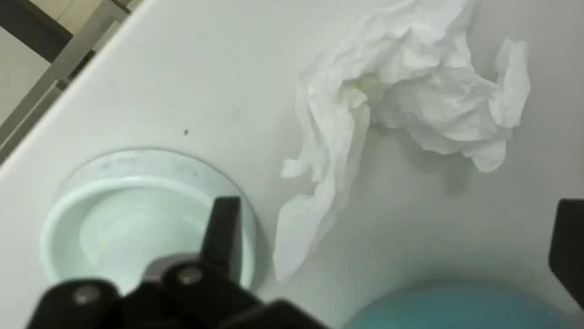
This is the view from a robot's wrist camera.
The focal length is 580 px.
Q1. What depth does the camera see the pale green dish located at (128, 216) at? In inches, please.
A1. Around 10.3 in.

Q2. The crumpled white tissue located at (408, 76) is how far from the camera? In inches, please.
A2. Estimated at 8.3 in.

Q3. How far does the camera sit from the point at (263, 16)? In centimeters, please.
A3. Its depth is about 22.6 cm.

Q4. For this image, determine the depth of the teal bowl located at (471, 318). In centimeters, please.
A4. Somewhere near 25.1 cm.

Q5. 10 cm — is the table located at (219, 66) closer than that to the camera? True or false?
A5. False

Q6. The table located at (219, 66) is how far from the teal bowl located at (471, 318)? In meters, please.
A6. Just about 0.152 m.

